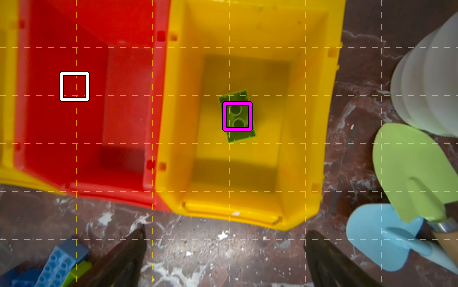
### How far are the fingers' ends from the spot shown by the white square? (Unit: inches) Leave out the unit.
8.0

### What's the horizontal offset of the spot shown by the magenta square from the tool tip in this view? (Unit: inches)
0.7 to the right

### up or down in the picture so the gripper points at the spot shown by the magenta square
up

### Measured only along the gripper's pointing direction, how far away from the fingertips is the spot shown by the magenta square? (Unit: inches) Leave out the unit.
3.9

